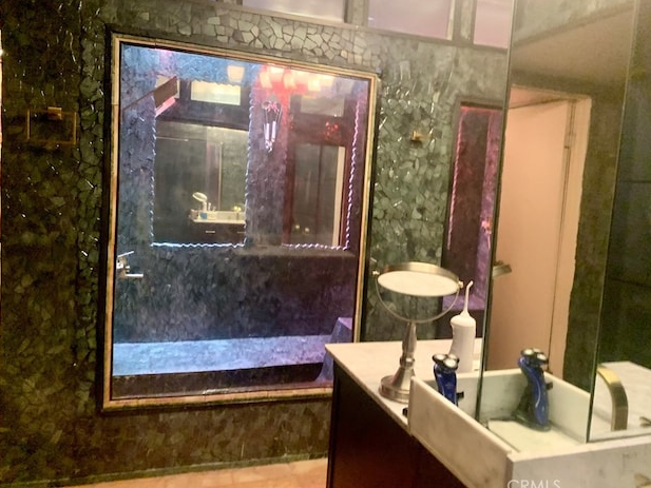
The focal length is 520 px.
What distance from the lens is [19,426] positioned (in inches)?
94.0

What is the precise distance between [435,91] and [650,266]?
1632mm

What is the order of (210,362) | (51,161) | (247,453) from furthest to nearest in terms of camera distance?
(210,362) > (247,453) > (51,161)

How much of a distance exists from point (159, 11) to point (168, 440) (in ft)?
6.74

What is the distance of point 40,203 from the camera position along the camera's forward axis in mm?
2317

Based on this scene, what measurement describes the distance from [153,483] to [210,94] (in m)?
2.56

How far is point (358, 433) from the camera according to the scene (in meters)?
1.71

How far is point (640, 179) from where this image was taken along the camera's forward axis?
4.45ft

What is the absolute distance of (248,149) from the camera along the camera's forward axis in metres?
3.92

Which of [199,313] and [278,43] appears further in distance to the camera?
[199,313]

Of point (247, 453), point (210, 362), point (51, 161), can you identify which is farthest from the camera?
point (210, 362)

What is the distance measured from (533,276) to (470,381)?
11.9 inches

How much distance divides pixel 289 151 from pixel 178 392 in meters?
2.01

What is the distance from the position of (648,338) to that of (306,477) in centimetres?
180

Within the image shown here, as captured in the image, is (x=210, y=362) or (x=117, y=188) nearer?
(x=117, y=188)

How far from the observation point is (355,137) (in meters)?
3.39

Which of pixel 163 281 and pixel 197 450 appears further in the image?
pixel 163 281

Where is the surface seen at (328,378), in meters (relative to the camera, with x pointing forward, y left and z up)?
(3.09, -0.02, -0.80)

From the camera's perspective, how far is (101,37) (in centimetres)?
231

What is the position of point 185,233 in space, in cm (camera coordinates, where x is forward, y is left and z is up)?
(387, 104, 8)

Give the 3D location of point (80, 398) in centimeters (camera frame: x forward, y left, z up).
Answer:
(245, 115, -73)

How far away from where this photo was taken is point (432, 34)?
288cm

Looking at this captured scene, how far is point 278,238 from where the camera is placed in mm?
4070
